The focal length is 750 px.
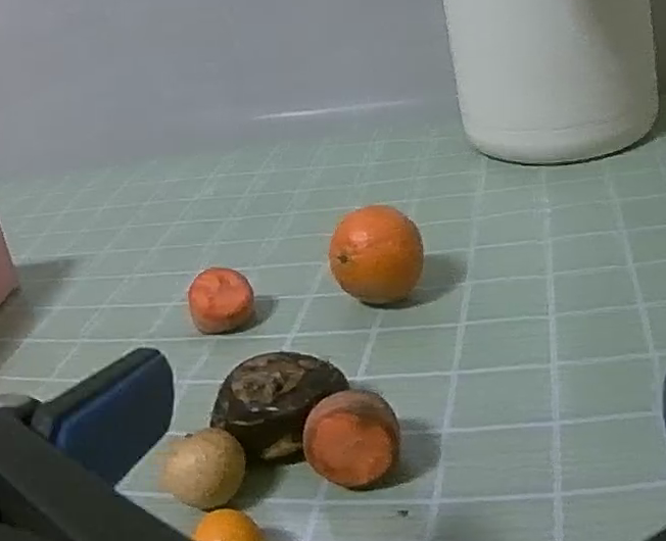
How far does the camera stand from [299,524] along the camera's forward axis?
0.751 feet

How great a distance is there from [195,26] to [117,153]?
0.148 meters

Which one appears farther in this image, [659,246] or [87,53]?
[87,53]

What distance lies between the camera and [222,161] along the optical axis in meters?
0.591

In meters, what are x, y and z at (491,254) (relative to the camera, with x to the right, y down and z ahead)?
(0.076, -0.007, 0.360)

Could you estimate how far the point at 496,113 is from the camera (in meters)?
0.444

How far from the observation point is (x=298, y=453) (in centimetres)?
25.9

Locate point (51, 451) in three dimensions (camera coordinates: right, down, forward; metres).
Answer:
(-0.034, 0.022, 0.085)

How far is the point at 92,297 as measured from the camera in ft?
1.345

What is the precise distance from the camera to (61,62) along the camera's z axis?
652 mm

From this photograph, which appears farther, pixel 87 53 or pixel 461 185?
pixel 87 53

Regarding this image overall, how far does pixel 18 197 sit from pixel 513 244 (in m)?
0.446

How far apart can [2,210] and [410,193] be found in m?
0.359

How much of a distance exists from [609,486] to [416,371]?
97 mm

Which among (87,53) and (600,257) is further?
(87,53)

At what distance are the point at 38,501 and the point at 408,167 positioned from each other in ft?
1.429

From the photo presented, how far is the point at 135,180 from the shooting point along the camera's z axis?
59.3cm

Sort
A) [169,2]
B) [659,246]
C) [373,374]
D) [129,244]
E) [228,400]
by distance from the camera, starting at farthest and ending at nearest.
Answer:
[169,2], [129,244], [659,246], [373,374], [228,400]

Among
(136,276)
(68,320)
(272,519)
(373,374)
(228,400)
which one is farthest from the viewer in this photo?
(136,276)

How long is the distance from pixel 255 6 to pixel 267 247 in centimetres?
25.2

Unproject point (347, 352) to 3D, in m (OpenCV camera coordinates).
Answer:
(0.006, 0.034, 0.312)

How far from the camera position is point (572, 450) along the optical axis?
9.04 inches

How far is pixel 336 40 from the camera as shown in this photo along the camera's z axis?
0.576m
